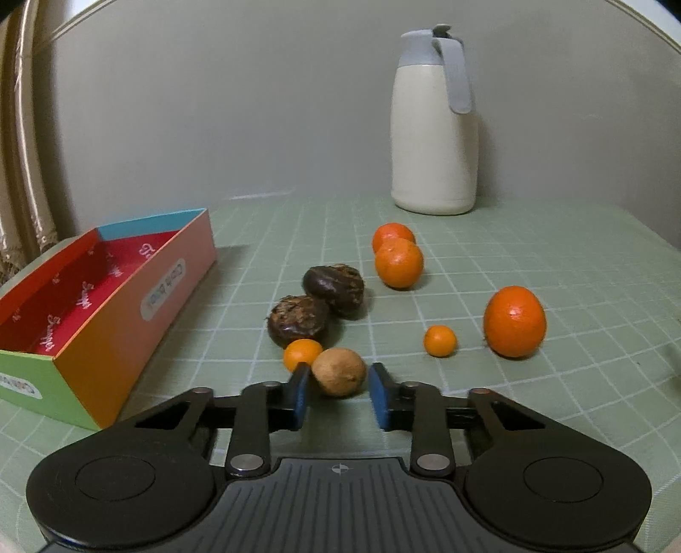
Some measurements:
[request] In terms of distance from the camera, by what margin does point column 99, row 218 exceed point column 317, row 100, in millimetres? Leave out the unit.
[reply] 102
[request] In terms of distance from the camera, by what margin does point column 143, row 268 exceed the brown fruit at column 339, row 371, in millimetres? Leave out the unit.
[reply] 38
[request] In terms of distance from the camera, by what margin does point column 430, row 292 exceed the colourful box at column 128, row 315, in millimetres? Leave out the unit.
[reply] 88
[request] In terms of distance from the camera, by what margin does point column 411, row 86 exceed point column 186, row 236, in millimetres? Leave out the unit.
[reply] 88
